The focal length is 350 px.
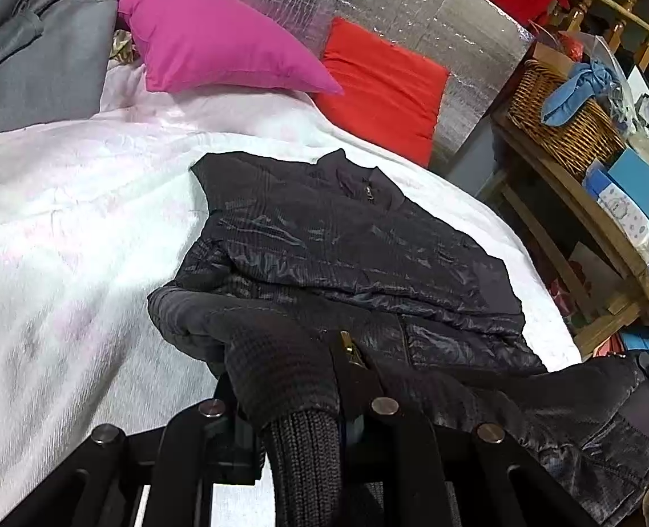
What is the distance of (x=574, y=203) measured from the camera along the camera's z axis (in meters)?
0.752

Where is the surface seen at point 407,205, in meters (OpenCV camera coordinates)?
(0.148, -0.101, 0.604)

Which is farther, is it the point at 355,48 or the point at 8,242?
the point at 355,48

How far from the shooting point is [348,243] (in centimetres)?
40.0

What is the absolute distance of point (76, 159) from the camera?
1.138 ft

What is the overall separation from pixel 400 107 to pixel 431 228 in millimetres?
497

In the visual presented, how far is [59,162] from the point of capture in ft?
1.082

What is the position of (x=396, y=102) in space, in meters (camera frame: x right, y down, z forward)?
(0.214, -0.453, 0.907)

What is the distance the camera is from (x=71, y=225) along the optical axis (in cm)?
28.0

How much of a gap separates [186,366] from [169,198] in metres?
0.211

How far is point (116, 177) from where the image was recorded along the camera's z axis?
35.6 cm

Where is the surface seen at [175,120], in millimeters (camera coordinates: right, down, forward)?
(-257, -251, 535)

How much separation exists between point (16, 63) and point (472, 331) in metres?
0.759

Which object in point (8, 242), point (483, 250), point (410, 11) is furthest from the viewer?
point (410, 11)

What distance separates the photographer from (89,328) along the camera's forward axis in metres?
0.232

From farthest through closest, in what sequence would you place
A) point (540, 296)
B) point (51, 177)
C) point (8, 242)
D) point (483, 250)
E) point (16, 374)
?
point (540, 296)
point (483, 250)
point (51, 177)
point (8, 242)
point (16, 374)

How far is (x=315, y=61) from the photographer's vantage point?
23.56 inches

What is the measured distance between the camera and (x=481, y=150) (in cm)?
122.5

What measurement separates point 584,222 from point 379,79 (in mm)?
685

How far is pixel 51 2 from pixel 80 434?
662mm

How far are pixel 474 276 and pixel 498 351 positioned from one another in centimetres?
11.8

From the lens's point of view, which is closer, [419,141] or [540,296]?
[540,296]

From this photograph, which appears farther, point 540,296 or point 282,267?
point 540,296
